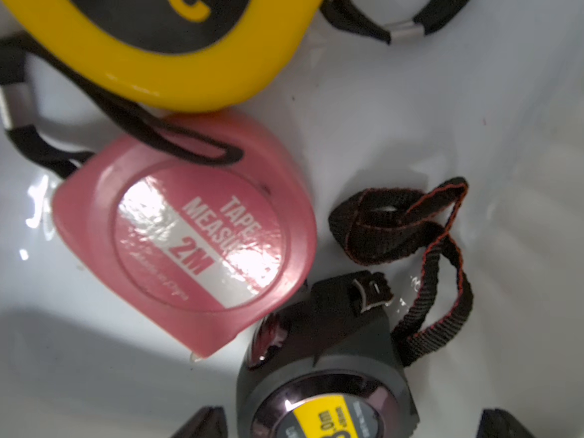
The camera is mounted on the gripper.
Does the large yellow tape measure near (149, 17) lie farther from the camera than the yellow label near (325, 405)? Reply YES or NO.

NO

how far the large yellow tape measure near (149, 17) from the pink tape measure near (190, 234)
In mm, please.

About 44 millimetres apart.

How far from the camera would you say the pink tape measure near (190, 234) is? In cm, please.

It's roughly 9.1 centimetres from the lens.

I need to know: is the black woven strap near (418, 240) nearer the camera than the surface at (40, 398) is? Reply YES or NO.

YES

